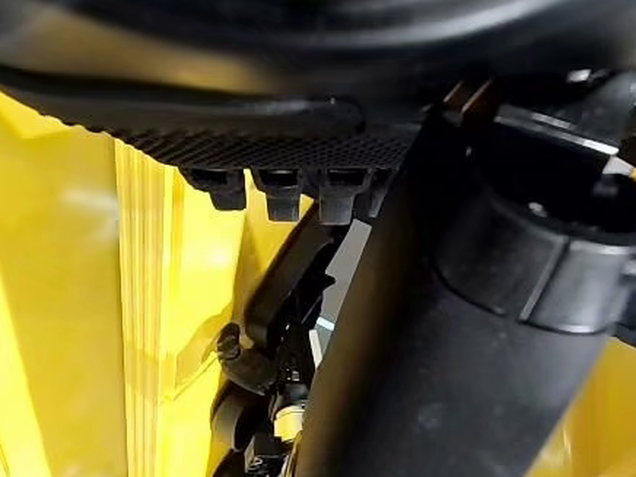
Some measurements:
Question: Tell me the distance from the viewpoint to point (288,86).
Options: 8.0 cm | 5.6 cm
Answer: 5.6 cm

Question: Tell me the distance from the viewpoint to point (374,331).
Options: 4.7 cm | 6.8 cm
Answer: 6.8 cm

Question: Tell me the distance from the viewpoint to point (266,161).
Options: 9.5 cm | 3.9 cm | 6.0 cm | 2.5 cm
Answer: 9.5 cm

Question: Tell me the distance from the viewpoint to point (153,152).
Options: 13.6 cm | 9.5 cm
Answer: 9.5 cm

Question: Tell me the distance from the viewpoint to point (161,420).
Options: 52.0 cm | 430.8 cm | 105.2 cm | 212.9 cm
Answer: 52.0 cm

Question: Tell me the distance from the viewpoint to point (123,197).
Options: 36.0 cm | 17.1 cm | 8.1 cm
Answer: 36.0 cm

